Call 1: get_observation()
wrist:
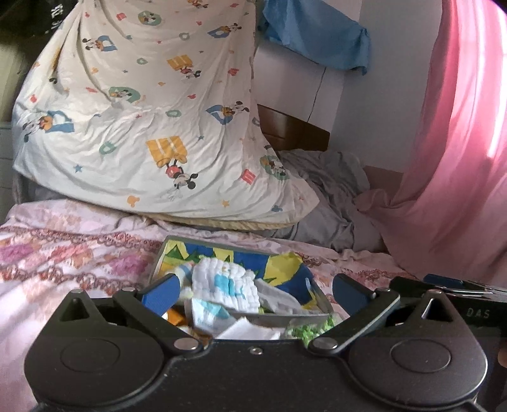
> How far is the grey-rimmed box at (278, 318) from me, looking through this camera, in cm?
39.4
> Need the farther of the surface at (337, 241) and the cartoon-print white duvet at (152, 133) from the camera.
surface at (337, 241)
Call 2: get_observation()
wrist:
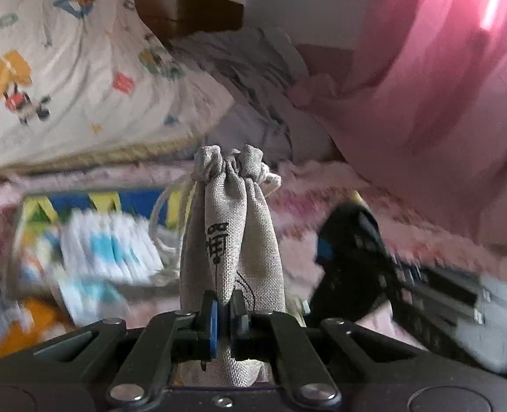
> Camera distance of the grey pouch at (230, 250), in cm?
13.6
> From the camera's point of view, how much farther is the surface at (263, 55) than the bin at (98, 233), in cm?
77.2
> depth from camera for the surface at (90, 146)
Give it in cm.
55.4
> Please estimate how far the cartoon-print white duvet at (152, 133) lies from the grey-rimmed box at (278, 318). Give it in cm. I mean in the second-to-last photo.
58.8
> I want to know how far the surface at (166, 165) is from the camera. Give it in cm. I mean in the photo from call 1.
60.3
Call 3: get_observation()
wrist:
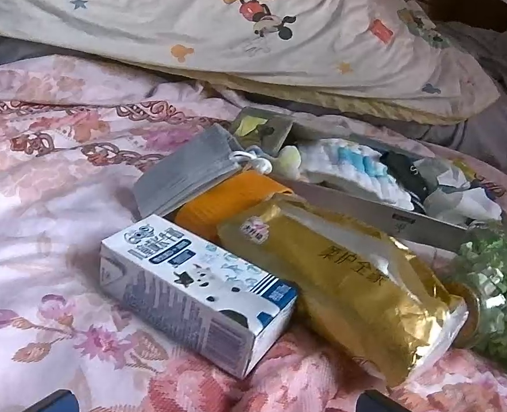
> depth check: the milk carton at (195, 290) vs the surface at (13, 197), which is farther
surface at (13, 197)
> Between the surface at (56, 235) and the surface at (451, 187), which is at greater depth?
surface at (451, 187)
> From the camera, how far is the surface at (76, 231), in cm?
30.1
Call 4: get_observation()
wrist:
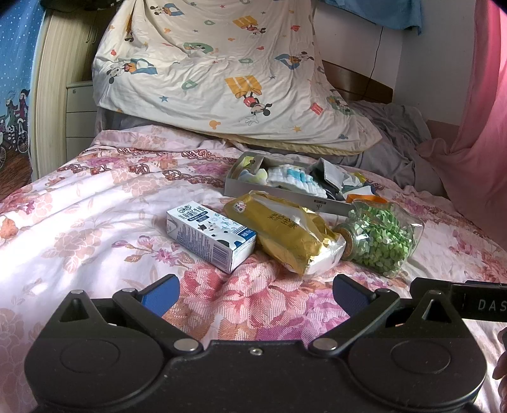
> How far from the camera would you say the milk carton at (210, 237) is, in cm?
27.4
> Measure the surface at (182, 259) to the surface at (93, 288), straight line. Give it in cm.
11.4
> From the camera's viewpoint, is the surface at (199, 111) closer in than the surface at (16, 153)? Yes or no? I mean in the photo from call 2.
no
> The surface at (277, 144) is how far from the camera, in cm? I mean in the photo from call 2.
83.2
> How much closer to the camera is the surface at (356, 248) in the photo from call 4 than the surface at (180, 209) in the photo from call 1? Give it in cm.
29.8
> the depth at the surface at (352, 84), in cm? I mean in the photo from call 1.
140.3
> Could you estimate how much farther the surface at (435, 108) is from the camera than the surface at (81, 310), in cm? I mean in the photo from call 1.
68.9
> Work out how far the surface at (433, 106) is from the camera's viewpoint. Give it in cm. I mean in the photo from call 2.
86.6
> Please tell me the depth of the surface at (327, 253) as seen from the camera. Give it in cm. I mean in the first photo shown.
77.3
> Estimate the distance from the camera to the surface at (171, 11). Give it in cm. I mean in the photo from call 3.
62.1
